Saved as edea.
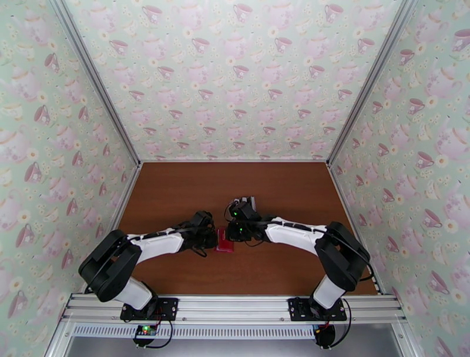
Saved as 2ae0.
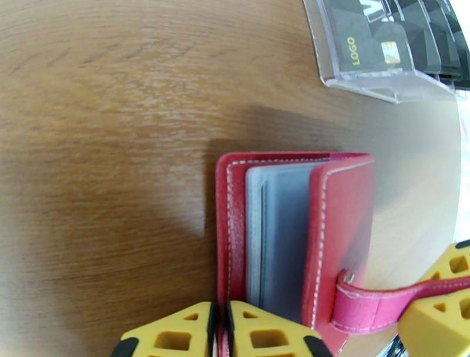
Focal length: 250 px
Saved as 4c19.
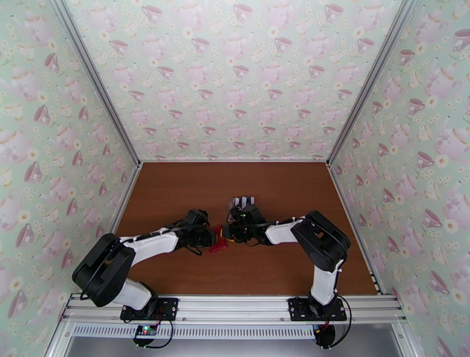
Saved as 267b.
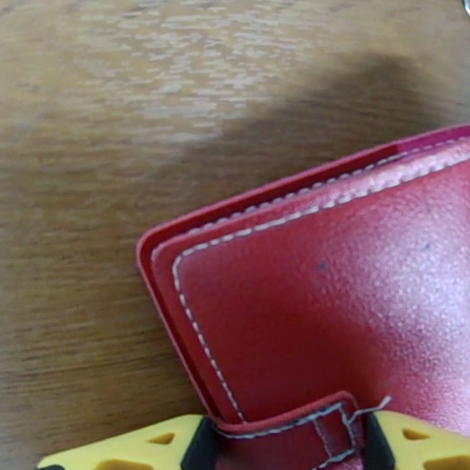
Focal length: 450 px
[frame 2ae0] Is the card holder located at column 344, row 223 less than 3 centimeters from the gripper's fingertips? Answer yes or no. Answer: no
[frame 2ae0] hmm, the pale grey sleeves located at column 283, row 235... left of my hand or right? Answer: right
